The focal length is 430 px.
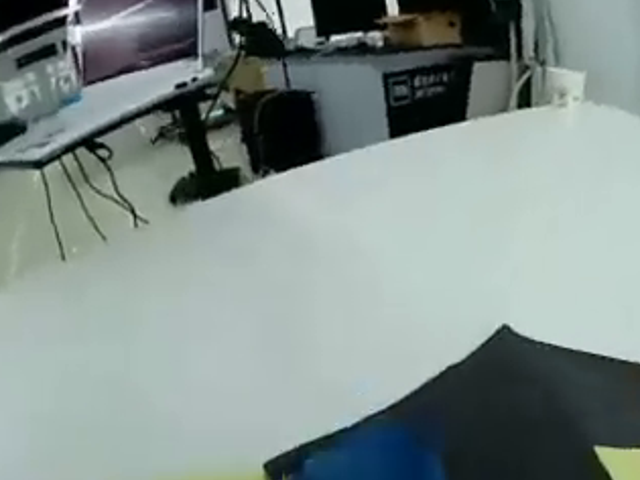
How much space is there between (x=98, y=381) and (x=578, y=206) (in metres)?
0.430

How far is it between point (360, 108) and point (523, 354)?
2066 millimetres

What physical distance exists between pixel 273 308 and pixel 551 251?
217 millimetres

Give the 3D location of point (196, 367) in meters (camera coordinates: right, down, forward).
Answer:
(-0.073, 0.074, 0.238)

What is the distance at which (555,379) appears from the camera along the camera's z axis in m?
0.190

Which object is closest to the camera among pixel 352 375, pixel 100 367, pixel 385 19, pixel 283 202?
pixel 352 375

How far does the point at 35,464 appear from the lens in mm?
176

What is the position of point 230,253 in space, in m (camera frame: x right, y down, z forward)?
(-0.074, 0.010, 0.355)

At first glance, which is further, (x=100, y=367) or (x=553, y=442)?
(x=100, y=367)

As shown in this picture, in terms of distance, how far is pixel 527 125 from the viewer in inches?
24.26

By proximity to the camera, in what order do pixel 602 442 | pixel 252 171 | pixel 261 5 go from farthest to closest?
pixel 261 5, pixel 252 171, pixel 602 442

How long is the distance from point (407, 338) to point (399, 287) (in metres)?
0.050

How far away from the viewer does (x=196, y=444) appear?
0.617 ft

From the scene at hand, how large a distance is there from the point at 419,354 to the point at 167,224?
12.06 inches

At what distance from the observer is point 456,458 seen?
161 mm

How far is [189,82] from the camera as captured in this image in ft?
1.587

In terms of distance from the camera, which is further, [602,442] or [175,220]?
[175,220]

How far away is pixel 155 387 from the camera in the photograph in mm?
226

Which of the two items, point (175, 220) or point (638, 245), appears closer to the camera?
point (638, 245)

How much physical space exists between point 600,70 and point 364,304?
2373 millimetres

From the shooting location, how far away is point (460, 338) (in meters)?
0.234

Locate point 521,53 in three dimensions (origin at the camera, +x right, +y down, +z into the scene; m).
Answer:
(1.110, -1.054, 2.029)

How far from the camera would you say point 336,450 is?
0.162 meters
